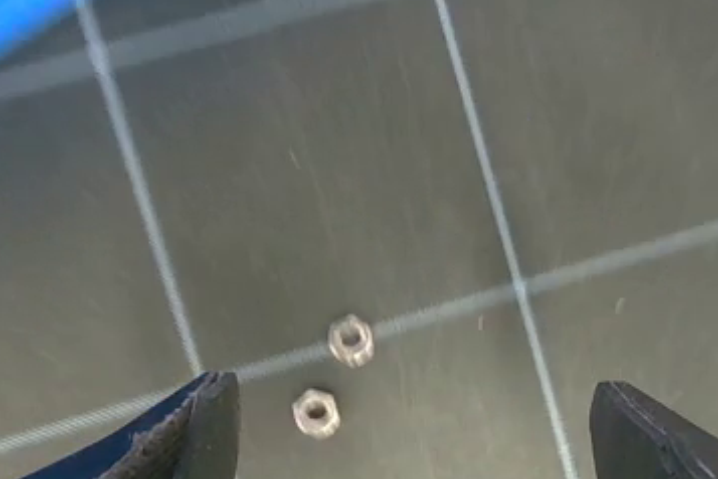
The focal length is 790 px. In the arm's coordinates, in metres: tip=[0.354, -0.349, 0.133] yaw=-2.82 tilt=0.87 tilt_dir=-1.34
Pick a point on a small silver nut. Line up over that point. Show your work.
Small silver nut: at (352, 343)
Going straight down, the gripper lands at: (379, 354)
Error right in the image ≈ -0.009 m
Error up in the image ≈ 0.003 m
Image right, in the arm's axes = (cos(yaw), sin(yaw)) = (cos(-2.82), sin(-2.82)) = (-0.949, -0.316)
Image up, in the arm's axes = (-sin(yaw), cos(yaw)) = (0.316, -0.949)
Move = error right × image right + error up × image up = -0.009 × (-0.949, -0.316) + 0.003 × (0.316, -0.949) = (0.009, 0.000) m
New position = tip + move = (0.354, -0.349) + (0.009, 0.000) = (0.363, -0.349) m
Length of the move = √(0.009² + 0.000²) = 0.009 m
Lined up to begin with (within 0.02 m)? 0.009 < 0.02, so yes
